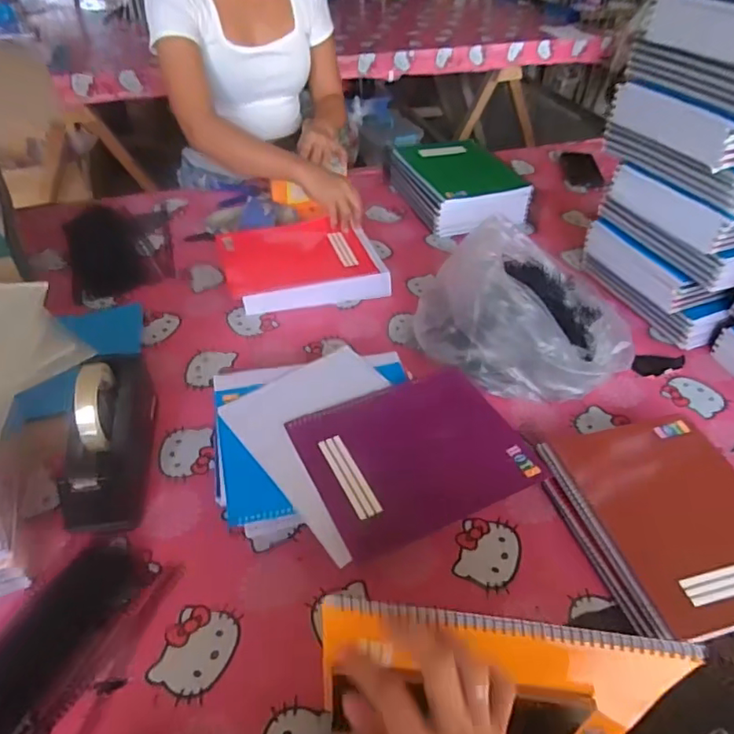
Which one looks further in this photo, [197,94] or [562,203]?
[562,203]

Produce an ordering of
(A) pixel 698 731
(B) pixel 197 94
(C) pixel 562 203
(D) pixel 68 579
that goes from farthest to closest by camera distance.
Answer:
(C) pixel 562 203 → (B) pixel 197 94 → (D) pixel 68 579 → (A) pixel 698 731

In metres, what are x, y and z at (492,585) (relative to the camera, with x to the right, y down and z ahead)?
(0.137, 0.240, 0.631)

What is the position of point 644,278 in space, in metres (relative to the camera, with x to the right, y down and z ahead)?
(0.463, -0.148, 0.962)

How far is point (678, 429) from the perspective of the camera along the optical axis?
74.1cm

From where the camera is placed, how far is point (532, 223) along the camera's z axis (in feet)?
4.042

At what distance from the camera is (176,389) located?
0.833 metres

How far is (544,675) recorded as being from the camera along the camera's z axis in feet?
1.496

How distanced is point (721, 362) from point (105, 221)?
1.165 meters

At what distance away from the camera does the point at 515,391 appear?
33.09 inches

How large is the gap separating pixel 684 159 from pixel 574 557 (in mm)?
574

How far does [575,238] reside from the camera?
1.205 m

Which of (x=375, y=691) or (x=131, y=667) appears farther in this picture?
(x=131, y=667)

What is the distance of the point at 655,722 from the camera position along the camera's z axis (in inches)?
21.12

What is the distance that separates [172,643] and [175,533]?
12.5 cm

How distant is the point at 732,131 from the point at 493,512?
1.878 ft

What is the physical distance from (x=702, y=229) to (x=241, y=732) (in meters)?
0.855

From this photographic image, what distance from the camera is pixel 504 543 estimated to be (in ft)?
2.193

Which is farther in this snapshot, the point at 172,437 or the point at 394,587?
the point at 172,437

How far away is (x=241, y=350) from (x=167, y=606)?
0.411 metres

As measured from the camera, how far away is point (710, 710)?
0.548m

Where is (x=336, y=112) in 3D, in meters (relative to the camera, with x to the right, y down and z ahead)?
(-0.071, -0.593, 1.342)

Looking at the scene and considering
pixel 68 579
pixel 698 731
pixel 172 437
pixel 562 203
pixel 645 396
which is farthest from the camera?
pixel 562 203
